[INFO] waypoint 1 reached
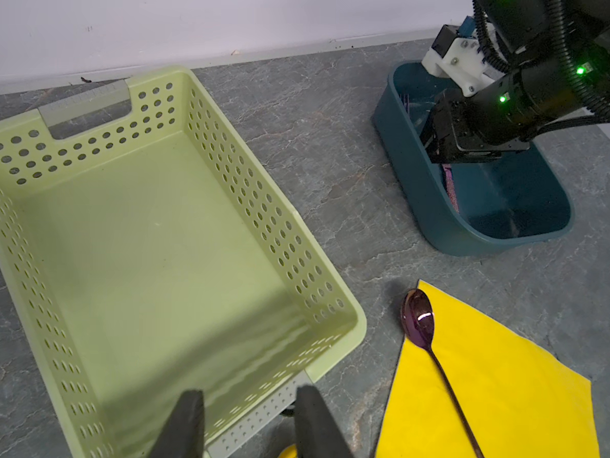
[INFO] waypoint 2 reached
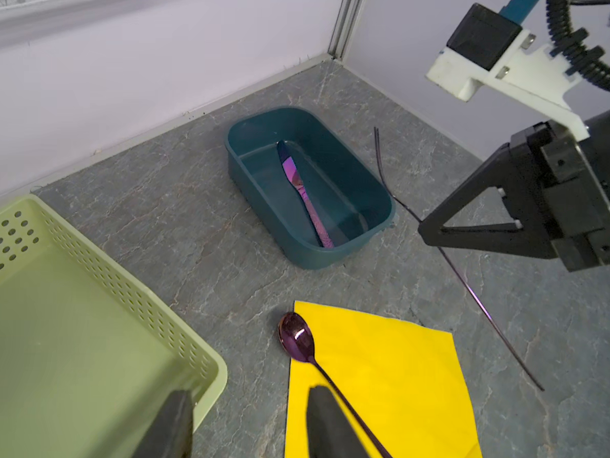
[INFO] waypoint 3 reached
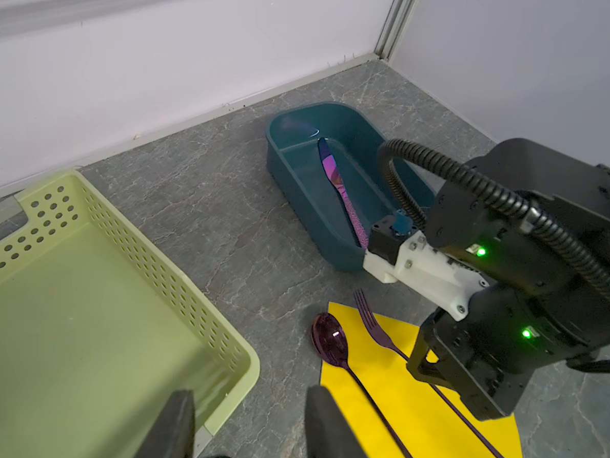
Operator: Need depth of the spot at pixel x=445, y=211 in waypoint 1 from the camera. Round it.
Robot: The spot at pixel x=445, y=211 in waypoint 1 is at a depth of 0.40 meters.
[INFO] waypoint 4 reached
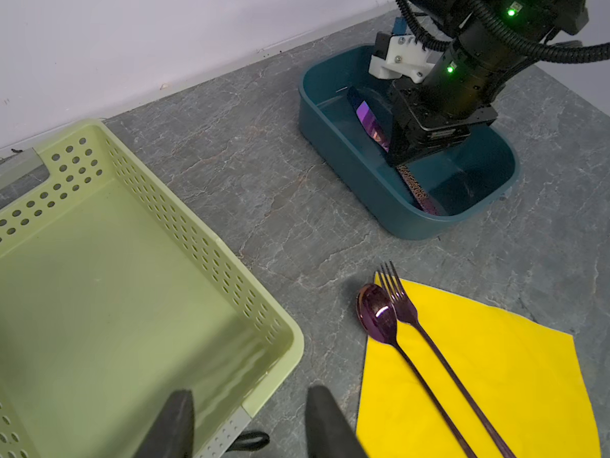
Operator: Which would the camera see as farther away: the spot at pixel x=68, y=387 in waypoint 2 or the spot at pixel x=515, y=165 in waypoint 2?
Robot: Of the two, the spot at pixel x=68, y=387 in waypoint 2 and the spot at pixel x=515, y=165 in waypoint 2, the farther is the spot at pixel x=68, y=387 in waypoint 2.
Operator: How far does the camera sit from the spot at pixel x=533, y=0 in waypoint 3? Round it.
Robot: Measured from the camera, the spot at pixel x=533, y=0 in waypoint 3 is 0.62 meters away.
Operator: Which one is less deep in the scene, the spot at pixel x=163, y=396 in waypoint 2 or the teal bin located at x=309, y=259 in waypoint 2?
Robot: Comparing the spot at pixel x=163, y=396 in waypoint 2 with the teal bin located at x=309, y=259 in waypoint 2, the nearer to the camera is the spot at pixel x=163, y=396 in waypoint 2.
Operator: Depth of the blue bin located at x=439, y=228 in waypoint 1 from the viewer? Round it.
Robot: Relative to the camera, the blue bin located at x=439, y=228 in waypoint 1 sits at a depth of 0.41 meters.
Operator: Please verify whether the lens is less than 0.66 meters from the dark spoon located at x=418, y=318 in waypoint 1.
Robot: Yes
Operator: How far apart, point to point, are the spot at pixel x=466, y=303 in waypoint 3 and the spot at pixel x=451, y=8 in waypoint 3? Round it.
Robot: A string stretched from the spot at pixel x=466, y=303 in waypoint 3 to the spot at pixel x=451, y=8 in waypoint 3 would measure 0.64 meters.
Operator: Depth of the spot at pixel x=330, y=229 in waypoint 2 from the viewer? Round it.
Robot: The spot at pixel x=330, y=229 in waypoint 2 has a depth from the camera of 0.51 meters.
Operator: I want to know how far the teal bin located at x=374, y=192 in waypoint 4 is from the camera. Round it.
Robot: From where the picture was taken, the teal bin located at x=374, y=192 in waypoint 4 is about 0.39 meters away.
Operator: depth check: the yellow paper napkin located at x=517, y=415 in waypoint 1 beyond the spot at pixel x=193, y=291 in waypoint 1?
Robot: Yes
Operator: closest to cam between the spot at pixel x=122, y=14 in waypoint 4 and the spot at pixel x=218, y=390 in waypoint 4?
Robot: Of the spot at pixel x=122, y=14 in waypoint 4 and the spot at pixel x=218, y=390 in waypoint 4, the shallower in depth is the spot at pixel x=218, y=390 in waypoint 4.
